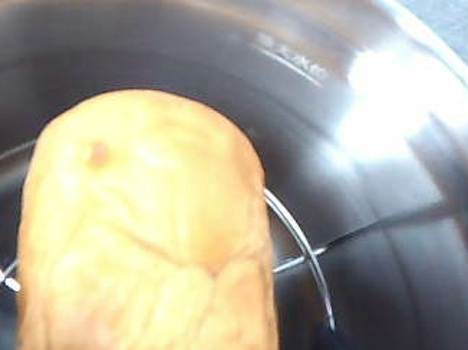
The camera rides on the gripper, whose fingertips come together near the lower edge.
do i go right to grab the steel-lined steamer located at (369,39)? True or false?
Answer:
True
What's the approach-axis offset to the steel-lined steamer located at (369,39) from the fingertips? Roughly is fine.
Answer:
Around 1 centimetre to go.
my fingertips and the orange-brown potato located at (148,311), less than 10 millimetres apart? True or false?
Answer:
False
